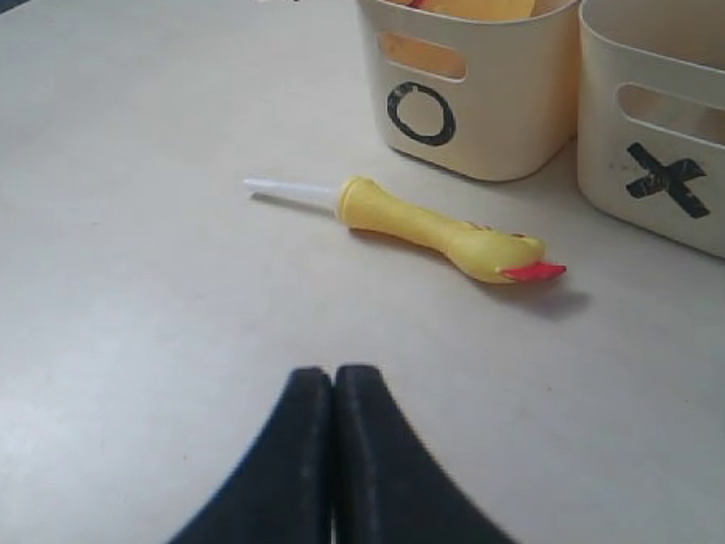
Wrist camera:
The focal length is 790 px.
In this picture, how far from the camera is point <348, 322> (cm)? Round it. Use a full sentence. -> From the lens, point <348, 322> is about 53cm away.
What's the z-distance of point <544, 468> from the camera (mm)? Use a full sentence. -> Along the camera's viewing axis, point <544, 468> is 439mm out.
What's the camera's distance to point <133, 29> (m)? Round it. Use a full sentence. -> Along the camera's viewing axis, point <133, 29> is 0.89m out.
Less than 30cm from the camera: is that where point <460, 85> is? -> No.
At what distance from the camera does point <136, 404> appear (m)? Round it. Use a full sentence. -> Point <136, 404> appears at a camera distance of 0.50m.
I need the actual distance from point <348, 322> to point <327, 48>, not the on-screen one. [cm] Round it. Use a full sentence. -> The actual distance between point <348, 322> and point <327, 48> is close to 39cm.
